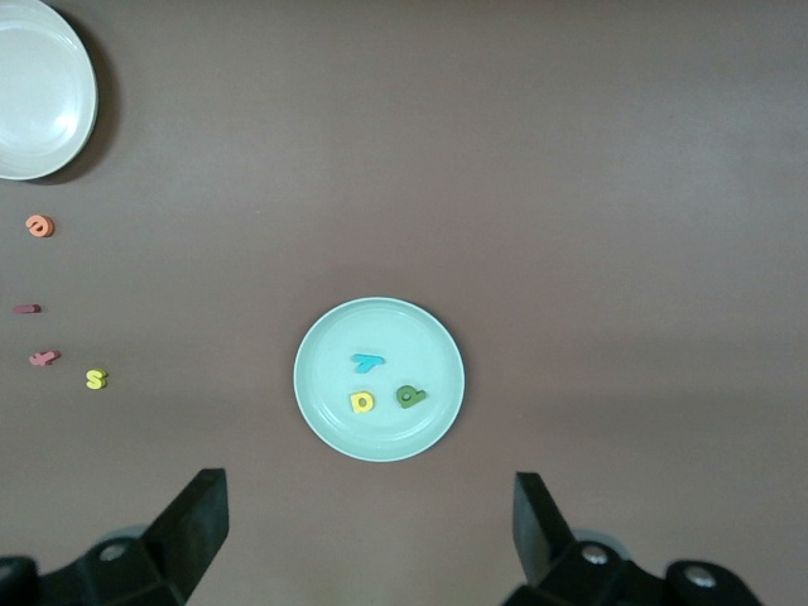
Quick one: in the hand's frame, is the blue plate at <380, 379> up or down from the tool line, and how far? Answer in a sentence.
It's 0.078 m down in the gripper's frame.

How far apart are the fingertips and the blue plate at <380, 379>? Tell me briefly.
About 0.425 m.

